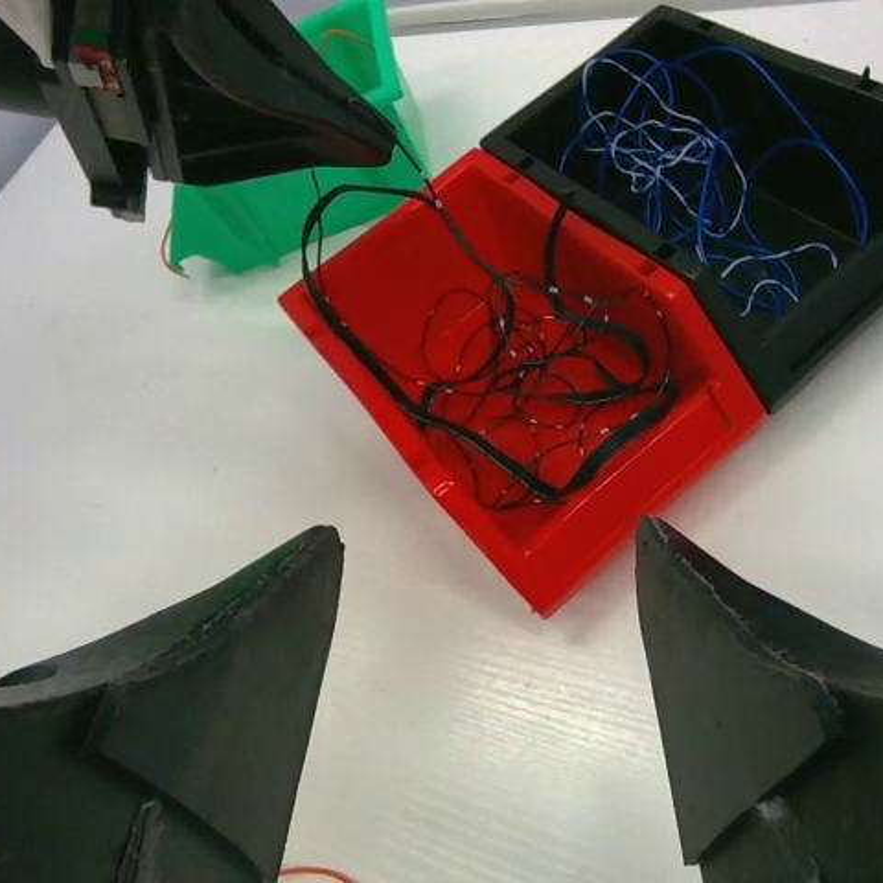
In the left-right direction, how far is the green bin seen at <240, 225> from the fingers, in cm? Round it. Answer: Left: 16 centimeters
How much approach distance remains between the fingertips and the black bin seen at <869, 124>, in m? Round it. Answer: 0.21 meters
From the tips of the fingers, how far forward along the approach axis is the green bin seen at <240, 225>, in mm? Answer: 305 millimeters
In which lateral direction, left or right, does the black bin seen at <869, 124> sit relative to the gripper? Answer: Right
